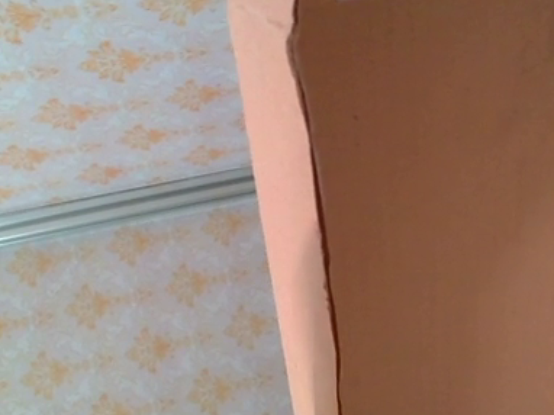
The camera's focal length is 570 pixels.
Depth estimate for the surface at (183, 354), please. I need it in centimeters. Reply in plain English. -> The z-distance from the camera to the surface at (183, 354) is 72.6cm.
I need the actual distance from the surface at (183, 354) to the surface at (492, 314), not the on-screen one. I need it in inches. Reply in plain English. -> Between the surface at (183, 354) and the surface at (492, 314), the distance is 25.7in.
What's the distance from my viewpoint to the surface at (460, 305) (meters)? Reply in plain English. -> Measured from the camera, the surface at (460, 305) is 0.111m away.
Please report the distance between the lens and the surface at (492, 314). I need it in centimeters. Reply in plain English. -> Looking through the camera, the surface at (492, 314) is about 11.6cm away.
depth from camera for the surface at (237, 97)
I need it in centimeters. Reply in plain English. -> The z-distance from the camera to the surface at (237, 97) is 60.9cm.
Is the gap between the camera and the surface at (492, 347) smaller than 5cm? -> No
